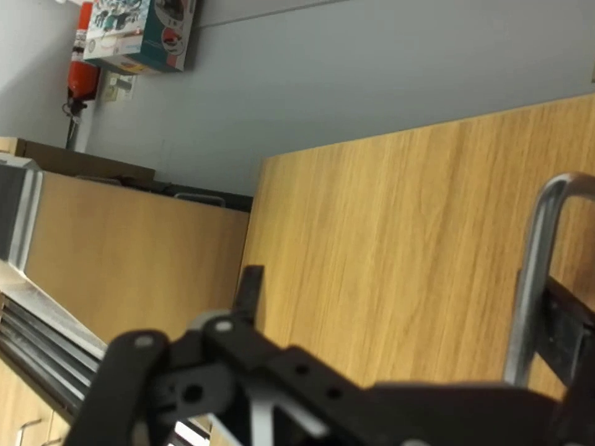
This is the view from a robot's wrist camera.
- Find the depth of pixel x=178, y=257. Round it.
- 48 cm.
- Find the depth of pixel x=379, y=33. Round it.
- 88 cm.
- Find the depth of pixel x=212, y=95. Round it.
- 117 cm.
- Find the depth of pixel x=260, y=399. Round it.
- 9 cm.
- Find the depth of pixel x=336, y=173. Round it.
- 44 cm.
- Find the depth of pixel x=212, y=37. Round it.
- 119 cm.
